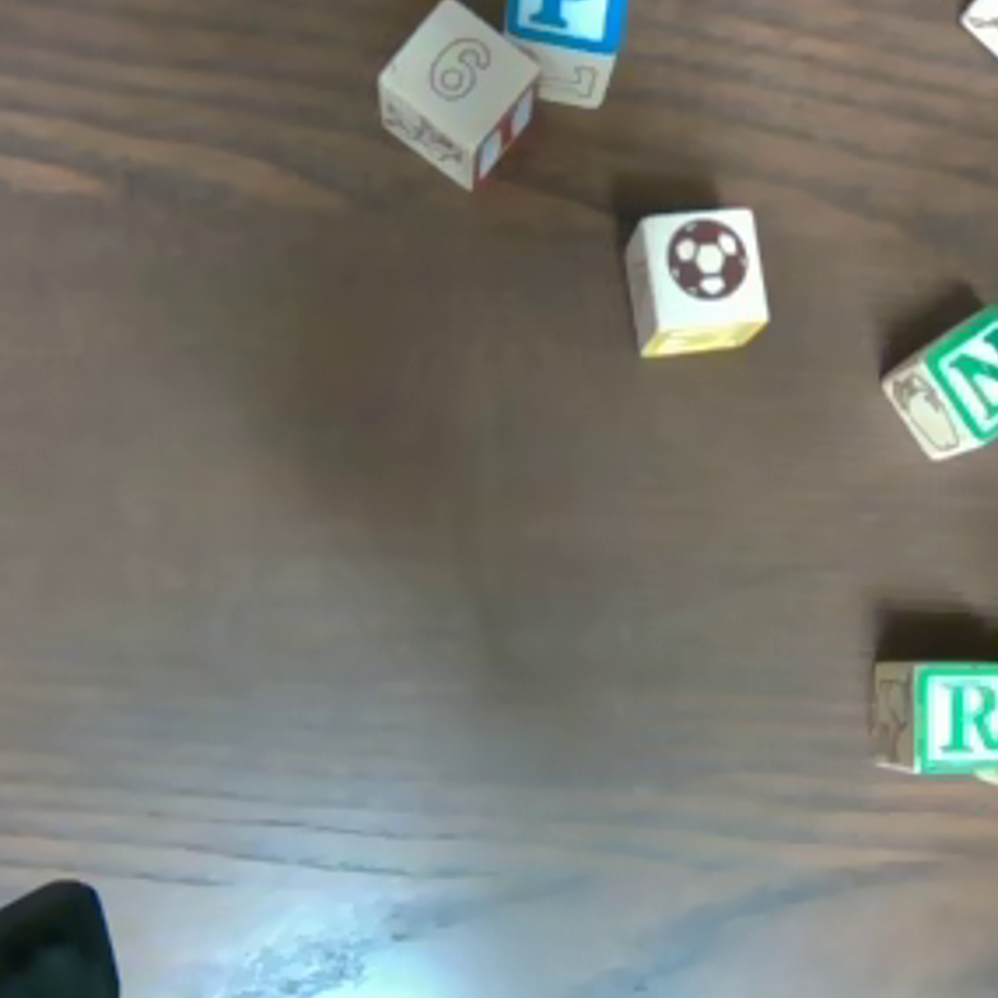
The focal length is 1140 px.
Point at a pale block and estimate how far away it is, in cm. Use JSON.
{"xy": [691, 250], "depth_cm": 29.4}
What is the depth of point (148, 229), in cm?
30.3
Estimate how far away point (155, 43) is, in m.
0.307
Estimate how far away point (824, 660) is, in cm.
32.4
